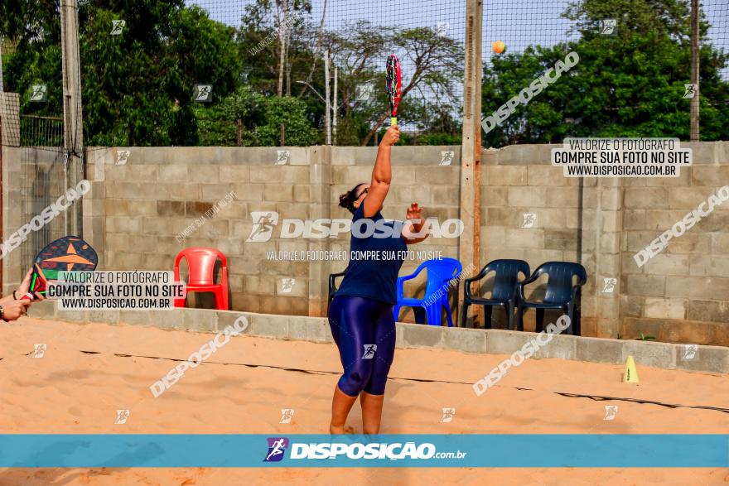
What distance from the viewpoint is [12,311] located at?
13.4 feet

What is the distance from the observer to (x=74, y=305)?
31.3ft

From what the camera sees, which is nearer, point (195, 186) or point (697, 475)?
point (697, 475)

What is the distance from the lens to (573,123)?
33.3 m

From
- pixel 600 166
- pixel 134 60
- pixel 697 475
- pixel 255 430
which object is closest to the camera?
pixel 697 475

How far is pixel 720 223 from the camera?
7992 mm

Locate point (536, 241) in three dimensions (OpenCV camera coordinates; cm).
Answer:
(187, -2, 878)

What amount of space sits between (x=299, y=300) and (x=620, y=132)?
84.0 ft

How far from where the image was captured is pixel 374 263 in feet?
16.7

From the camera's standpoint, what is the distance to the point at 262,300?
1012cm

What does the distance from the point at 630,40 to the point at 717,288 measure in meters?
27.6

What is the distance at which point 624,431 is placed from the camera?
5621 millimetres

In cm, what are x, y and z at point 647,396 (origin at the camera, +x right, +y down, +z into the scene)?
(225, 122, 641)

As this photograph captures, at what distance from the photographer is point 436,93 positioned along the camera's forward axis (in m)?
23.5

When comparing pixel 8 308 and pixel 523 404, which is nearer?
pixel 8 308

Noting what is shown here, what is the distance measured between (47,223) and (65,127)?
139 centimetres

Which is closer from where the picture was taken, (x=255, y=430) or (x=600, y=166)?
(x=255, y=430)

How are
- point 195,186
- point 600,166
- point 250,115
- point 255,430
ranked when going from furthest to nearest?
point 250,115
point 195,186
point 600,166
point 255,430

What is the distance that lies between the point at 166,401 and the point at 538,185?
456 centimetres

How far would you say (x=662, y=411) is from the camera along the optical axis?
19.8 feet

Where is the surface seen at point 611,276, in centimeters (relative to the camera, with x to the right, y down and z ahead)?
(255, 35, 830)

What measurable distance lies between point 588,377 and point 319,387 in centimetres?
236

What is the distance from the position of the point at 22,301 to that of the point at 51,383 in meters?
3.08
